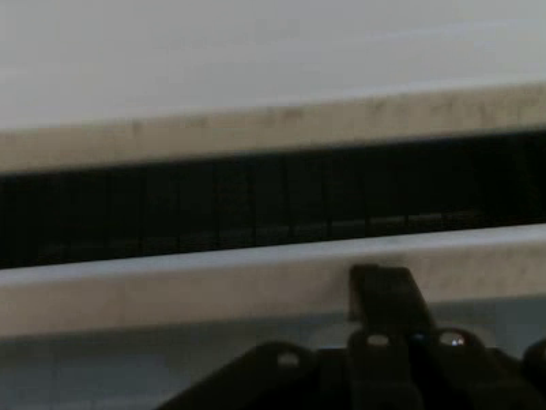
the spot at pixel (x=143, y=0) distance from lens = 242 mm
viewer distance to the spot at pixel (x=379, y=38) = 226 mm
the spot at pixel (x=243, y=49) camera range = 227 mm
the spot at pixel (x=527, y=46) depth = 221 mm
